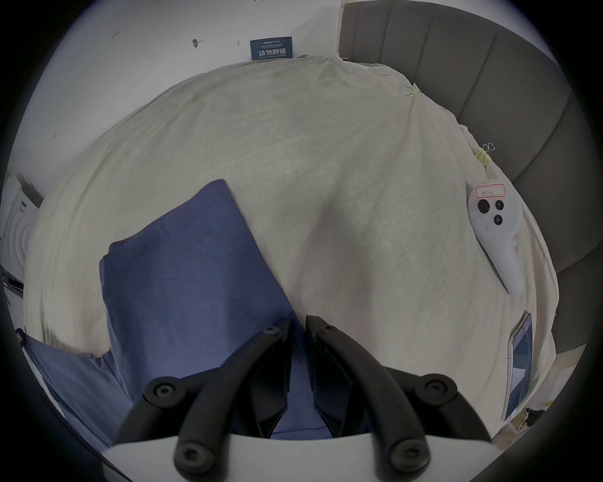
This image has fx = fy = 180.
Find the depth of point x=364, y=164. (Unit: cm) ~14.8 centimetres
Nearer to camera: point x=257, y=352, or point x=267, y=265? point x=257, y=352
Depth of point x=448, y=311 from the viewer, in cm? ~10.1 centimetres
